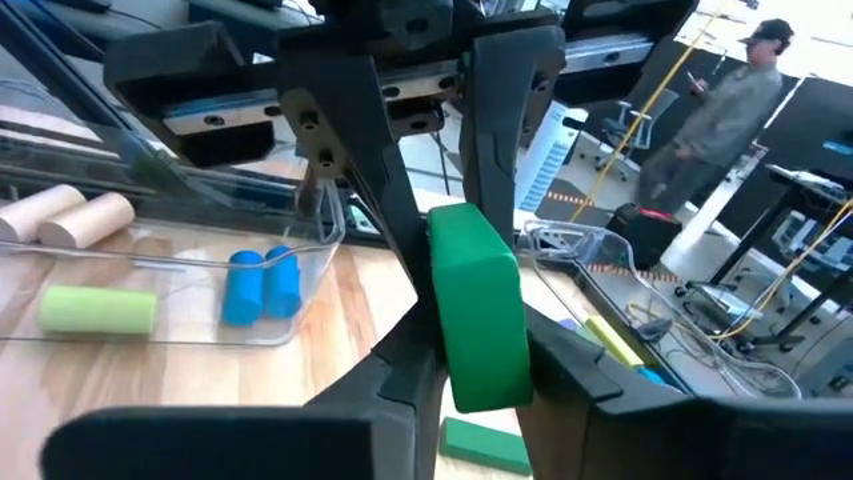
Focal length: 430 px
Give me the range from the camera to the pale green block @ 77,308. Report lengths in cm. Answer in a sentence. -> The distance between the lens and the pale green block @ 77,308 is 27.1cm.
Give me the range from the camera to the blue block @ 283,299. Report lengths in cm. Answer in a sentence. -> The distance between the lens and the blue block @ 283,299 is 35.0cm.
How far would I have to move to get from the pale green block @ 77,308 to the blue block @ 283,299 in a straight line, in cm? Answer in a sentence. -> The actual distance between the pale green block @ 77,308 and the blue block @ 283,299 is close to 13.0cm.
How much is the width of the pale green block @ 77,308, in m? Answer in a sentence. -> The real width of the pale green block @ 77,308 is roughly 0.028m.
